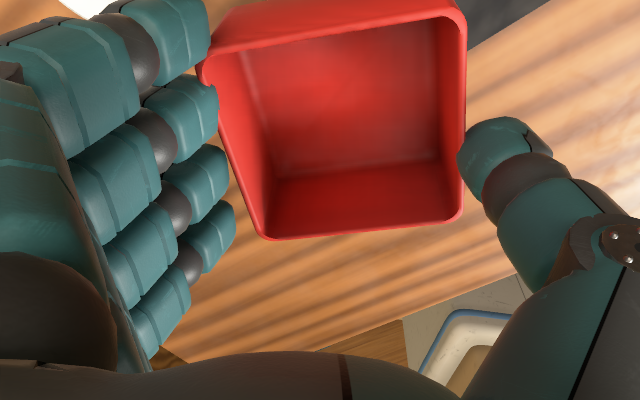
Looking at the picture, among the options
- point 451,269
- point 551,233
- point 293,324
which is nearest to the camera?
point 551,233

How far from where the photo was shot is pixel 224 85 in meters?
0.172

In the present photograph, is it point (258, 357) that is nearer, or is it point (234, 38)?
point (258, 357)

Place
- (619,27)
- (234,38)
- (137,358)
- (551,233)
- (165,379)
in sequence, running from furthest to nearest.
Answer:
(619,27) > (234,38) > (551,233) > (137,358) > (165,379)

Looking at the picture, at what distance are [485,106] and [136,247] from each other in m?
0.336

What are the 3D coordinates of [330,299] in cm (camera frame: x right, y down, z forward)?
(1.3, 12.5, 56.1)

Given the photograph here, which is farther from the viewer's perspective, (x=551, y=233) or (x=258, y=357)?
(x=551, y=233)

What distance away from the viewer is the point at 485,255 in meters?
0.503

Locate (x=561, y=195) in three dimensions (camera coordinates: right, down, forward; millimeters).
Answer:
(68, -1, 126)

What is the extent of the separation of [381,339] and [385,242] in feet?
4.881

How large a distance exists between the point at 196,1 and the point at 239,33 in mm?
19

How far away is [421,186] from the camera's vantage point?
8.22 inches

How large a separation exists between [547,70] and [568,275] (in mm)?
316

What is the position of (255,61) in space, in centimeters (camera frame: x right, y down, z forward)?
(-2.8, -6.1, 19.8)

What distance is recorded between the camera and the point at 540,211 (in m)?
0.126

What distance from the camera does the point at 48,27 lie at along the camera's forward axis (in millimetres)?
105

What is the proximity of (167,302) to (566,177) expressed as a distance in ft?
0.454

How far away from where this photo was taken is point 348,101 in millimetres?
208

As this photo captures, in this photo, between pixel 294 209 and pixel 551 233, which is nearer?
pixel 551 233

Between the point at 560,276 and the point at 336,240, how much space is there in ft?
1.268

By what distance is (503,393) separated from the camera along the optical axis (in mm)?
82

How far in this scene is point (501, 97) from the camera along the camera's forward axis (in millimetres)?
383

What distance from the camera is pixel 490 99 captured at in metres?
0.384
